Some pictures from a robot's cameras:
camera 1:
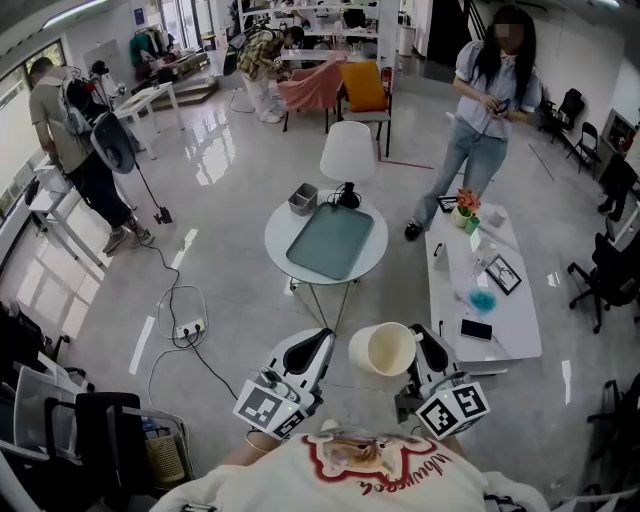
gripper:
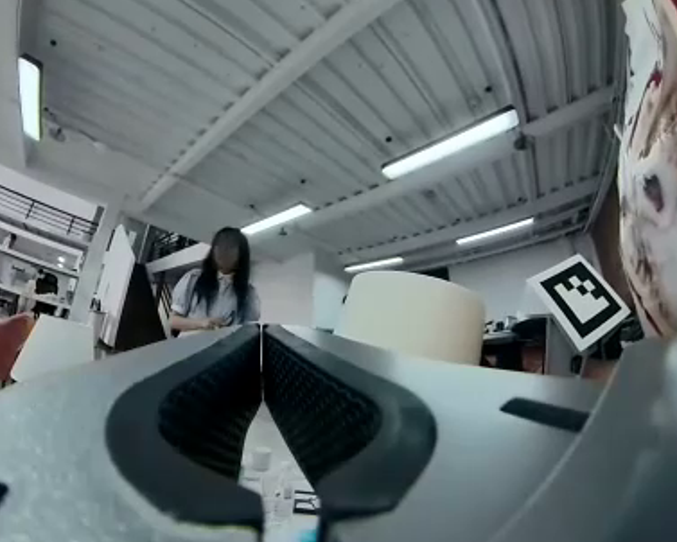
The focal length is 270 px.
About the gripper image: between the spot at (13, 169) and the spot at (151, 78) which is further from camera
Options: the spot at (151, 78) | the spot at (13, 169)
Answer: the spot at (13, 169)
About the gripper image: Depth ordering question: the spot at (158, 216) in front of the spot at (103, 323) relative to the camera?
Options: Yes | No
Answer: Yes
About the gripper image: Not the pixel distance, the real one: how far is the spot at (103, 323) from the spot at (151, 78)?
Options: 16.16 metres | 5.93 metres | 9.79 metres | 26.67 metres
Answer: 5.93 metres
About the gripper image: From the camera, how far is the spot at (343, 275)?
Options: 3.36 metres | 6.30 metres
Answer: 6.30 metres
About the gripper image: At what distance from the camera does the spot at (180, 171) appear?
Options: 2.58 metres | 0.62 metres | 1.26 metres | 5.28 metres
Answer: 2.58 metres
